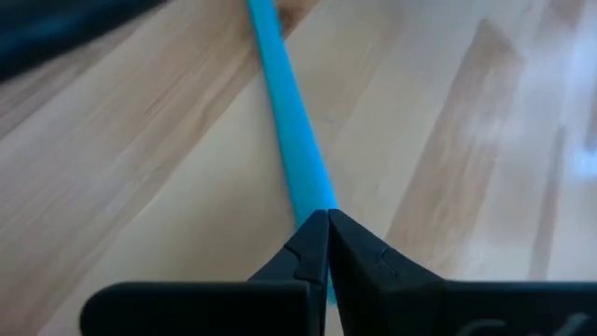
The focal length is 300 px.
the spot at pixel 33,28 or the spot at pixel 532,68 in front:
spot at pixel 33,28
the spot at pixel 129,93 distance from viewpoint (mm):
105
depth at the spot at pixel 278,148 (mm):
123
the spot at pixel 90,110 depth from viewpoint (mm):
100
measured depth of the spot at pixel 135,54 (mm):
109
